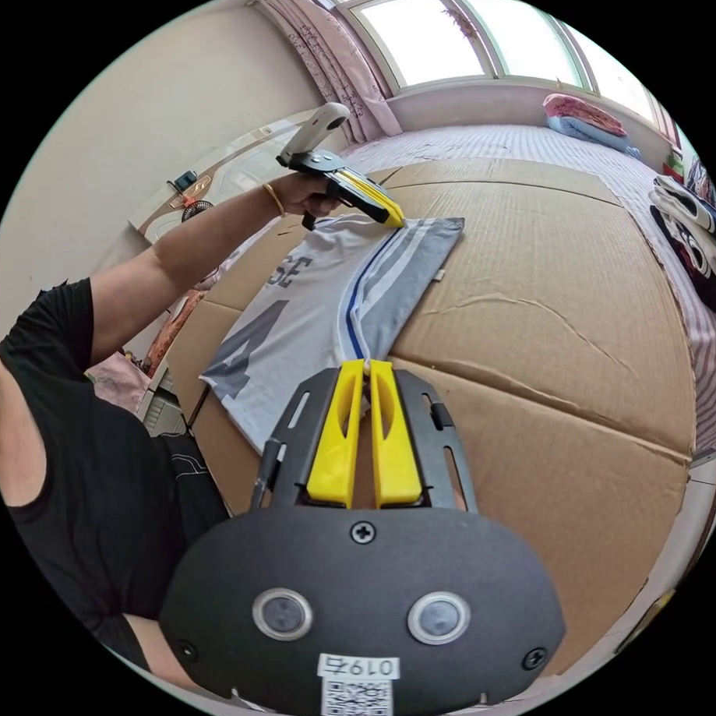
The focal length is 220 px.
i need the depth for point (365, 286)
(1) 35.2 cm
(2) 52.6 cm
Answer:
(1)
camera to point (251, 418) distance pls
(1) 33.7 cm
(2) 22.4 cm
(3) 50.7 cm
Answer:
(1)
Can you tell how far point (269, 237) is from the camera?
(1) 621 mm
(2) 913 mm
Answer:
(2)
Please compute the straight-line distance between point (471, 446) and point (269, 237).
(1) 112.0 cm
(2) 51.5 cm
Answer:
(1)
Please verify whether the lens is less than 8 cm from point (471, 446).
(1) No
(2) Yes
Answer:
(1)
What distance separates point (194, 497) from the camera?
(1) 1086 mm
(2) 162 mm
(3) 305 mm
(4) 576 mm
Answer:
(3)
